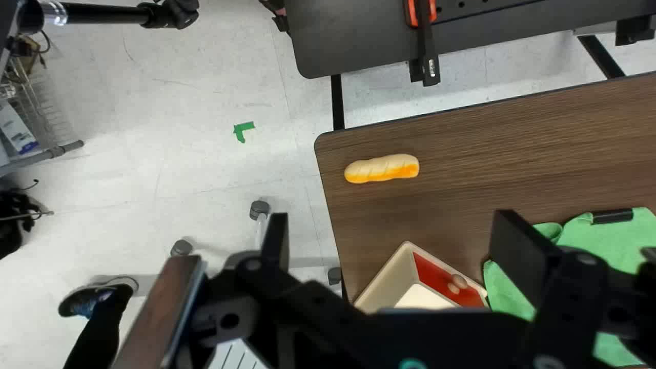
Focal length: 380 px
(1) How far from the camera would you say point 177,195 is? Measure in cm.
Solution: 139.4 cm
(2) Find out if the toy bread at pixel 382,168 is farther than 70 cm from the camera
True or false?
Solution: false
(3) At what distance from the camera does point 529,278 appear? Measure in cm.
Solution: 13.6 cm
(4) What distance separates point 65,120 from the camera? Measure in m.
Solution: 1.339 m
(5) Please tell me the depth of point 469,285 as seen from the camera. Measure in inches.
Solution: 22.1 in
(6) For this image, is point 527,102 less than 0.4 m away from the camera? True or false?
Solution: false
